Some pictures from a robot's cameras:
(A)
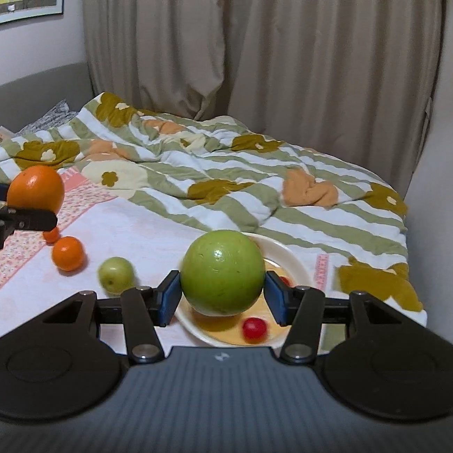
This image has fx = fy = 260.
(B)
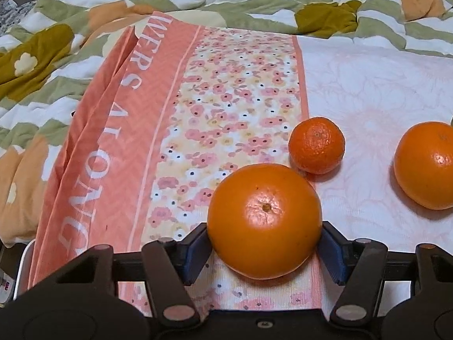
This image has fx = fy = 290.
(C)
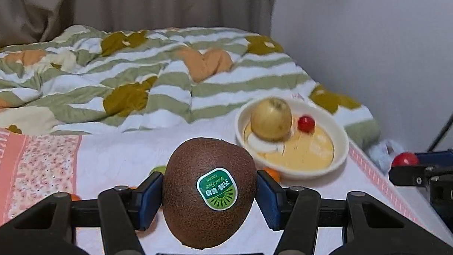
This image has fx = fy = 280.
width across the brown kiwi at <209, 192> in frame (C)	0.047 m.
